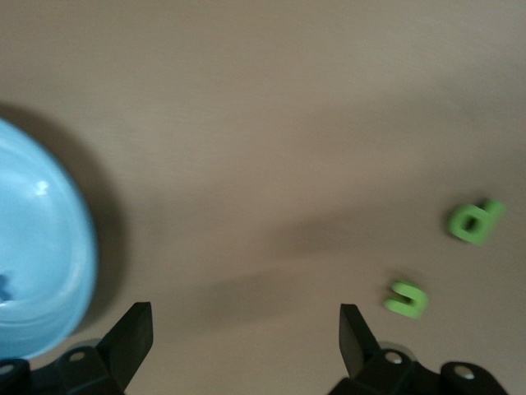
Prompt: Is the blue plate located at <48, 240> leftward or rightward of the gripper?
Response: left

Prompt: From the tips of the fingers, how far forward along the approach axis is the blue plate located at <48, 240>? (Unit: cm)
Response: 8.1

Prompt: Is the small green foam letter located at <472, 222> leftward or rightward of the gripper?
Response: right

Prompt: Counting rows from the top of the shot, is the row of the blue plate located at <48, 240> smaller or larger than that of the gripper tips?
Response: smaller

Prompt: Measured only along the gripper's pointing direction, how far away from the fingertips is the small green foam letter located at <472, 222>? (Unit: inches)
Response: 2.4

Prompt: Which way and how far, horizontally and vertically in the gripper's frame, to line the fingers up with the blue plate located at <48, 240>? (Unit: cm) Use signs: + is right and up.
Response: [-15.7, 2.5]

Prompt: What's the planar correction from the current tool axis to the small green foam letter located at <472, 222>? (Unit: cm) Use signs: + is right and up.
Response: [15.5, 4.2]

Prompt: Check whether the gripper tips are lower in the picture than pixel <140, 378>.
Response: no

